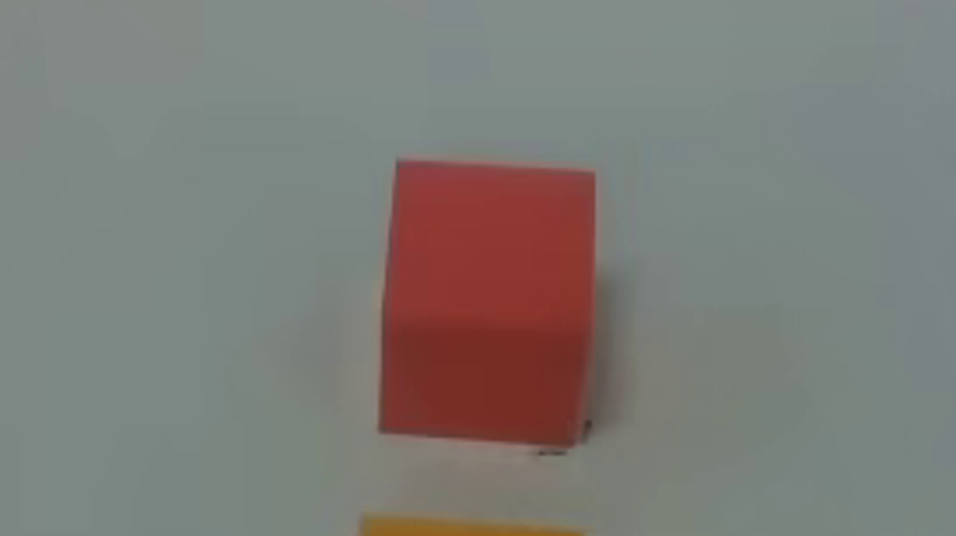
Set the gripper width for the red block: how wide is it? Width-wise, the red block comes in at 0.040 meters.
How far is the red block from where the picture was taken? In camera coordinates, the red block has a depth of 0.417 meters.
